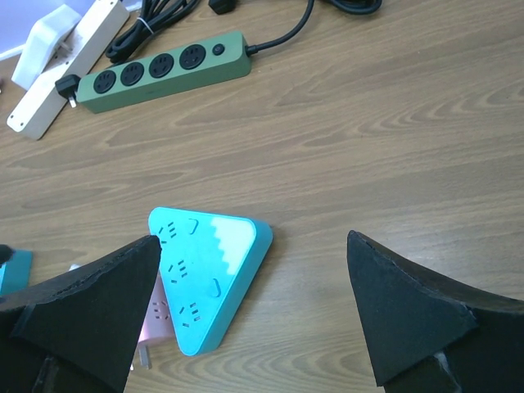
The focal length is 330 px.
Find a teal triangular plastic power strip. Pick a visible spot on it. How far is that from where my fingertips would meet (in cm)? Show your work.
Where the fingertips would meet: at (252, 240), depth: about 14.9 cm
Teal triangular plastic power strip: at (214, 253), depth: about 29.3 cm
Ahead = object depth - fingertip depth = 29.3 - 14.9 = 14.4 cm
Right of the fingertips: about -3.9 cm
Down from the fingertips: about 3.0 cm
Straight-line distance = sqrt(ahead^2 + right^2 + down^2) = sqrt(14.4^2 + (-3.9)^2 + 3.0^2) = 15.2 cm
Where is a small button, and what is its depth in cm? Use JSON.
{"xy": [219, 48], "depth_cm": 38.5}
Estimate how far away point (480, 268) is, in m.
0.261
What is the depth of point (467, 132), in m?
0.296
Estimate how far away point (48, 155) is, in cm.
47.0
